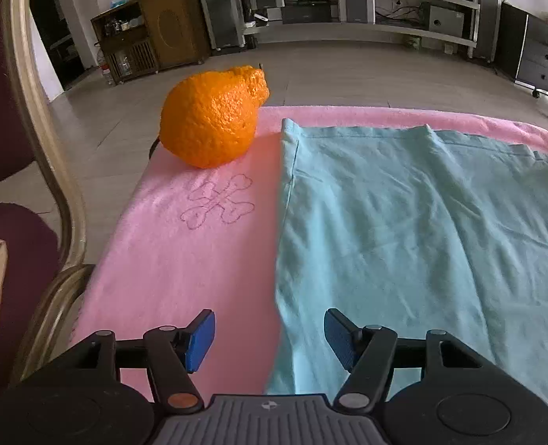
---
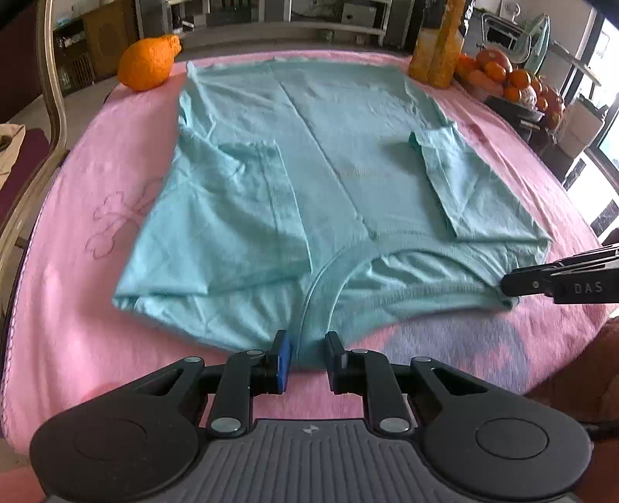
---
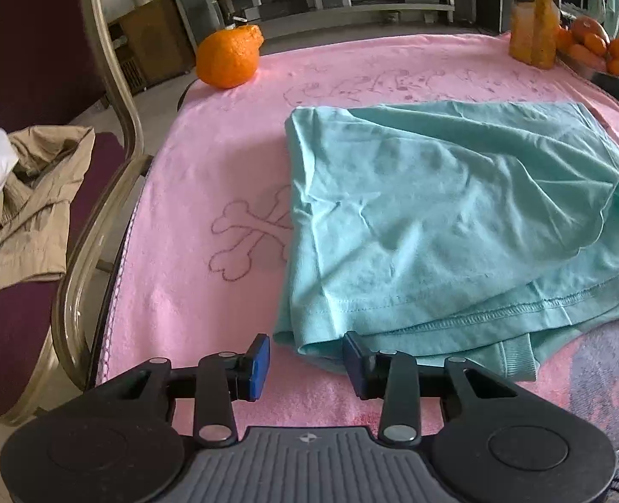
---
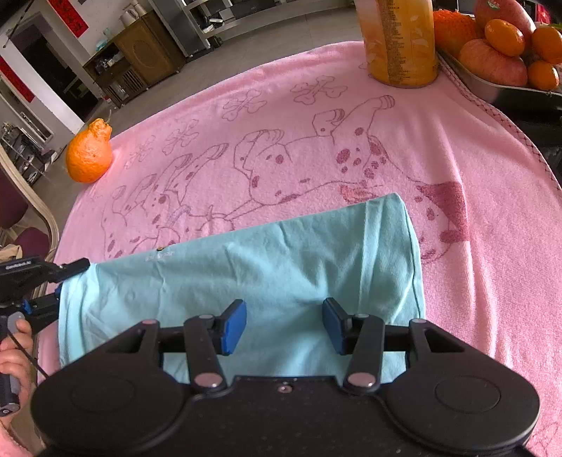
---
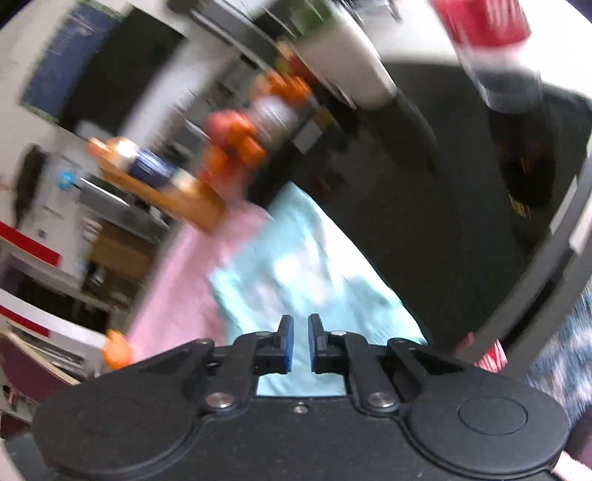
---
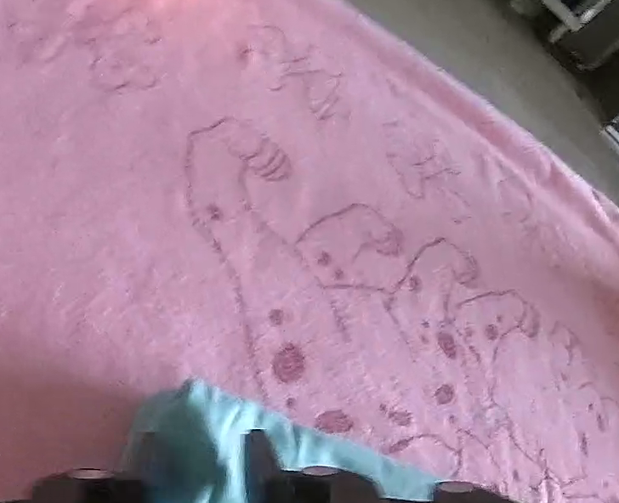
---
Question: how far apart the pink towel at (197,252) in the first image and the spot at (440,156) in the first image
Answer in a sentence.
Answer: It's about 25.5 centimeters.

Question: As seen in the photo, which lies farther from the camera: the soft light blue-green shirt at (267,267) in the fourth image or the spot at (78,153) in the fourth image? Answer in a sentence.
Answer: My answer is the spot at (78,153) in the fourth image.

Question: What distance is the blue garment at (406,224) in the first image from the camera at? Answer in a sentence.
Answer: The blue garment at (406,224) in the first image sits about 21.7 centimeters away.

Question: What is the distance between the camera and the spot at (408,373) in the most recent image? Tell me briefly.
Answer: Close to 26.0 centimeters.

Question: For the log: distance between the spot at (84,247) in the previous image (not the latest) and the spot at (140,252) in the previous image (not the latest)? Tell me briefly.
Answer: Just about 74.8 centimeters.

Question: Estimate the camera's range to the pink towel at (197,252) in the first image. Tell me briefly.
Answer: About 22.8 centimeters from the camera.

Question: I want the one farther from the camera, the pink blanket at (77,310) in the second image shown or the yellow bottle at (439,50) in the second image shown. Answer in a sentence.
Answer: The yellow bottle sits farther back.

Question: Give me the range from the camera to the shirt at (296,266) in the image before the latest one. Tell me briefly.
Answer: Around 29.0 centimeters.

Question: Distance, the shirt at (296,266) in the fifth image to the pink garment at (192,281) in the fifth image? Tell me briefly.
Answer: Approximately 29.4 centimeters.

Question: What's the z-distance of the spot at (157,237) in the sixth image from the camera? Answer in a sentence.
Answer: That's 21.7 centimeters.

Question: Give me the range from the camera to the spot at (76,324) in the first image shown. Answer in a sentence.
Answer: That's 19.2 centimeters.

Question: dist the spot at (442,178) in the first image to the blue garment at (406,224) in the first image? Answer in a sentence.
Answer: My estimate is 7.6 centimeters.

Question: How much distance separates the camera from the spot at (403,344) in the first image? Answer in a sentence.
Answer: It's 8.6 centimeters away.

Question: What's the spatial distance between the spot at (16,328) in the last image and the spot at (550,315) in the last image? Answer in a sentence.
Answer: I get 30.4 centimeters.

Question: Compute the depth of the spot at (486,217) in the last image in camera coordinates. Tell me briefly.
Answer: Around 37.0 centimeters.

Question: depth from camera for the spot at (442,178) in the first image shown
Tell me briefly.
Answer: Somewhere near 24.5 centimeters.

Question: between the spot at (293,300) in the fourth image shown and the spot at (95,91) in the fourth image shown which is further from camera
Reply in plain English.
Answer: The spot at (95,91) in the fourth image shown, I'd say.

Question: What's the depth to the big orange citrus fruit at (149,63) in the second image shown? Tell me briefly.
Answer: About 29.6 centimeters.

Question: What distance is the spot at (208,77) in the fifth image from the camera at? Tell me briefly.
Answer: 182.8 centimeters, roughly.

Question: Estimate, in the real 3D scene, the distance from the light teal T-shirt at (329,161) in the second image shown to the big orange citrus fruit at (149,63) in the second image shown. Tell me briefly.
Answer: ~34.7 centimeters

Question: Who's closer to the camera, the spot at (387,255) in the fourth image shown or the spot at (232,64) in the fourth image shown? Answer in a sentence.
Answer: I'd say the spot at (387,255) in the fourth image shown.

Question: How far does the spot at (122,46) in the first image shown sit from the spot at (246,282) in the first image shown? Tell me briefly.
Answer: Roughly 226.0 centimeters.

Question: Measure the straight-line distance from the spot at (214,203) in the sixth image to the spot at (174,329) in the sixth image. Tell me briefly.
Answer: Around 6.0 centimeters.

